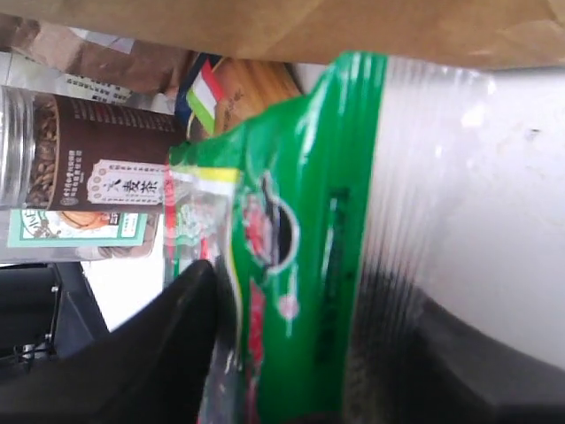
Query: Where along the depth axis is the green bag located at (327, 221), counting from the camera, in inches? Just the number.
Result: 3
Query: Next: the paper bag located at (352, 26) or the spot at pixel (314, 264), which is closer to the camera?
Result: spot at pixel (314, 264)
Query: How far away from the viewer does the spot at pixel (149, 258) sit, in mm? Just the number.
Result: 391
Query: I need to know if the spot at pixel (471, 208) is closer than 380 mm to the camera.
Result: yes
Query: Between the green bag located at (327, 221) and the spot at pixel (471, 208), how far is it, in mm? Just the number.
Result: 103
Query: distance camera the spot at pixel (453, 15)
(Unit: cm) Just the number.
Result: 13
